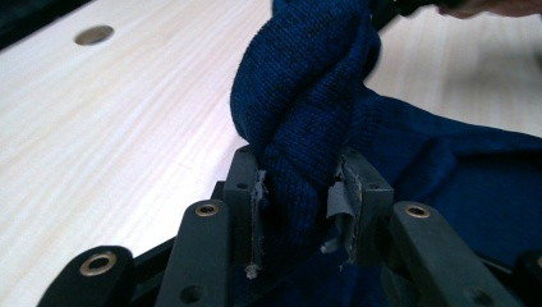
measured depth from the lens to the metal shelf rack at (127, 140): not in this picture
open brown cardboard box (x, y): not found
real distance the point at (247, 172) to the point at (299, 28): 5 centimetres
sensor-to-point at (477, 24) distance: 33 centimetres
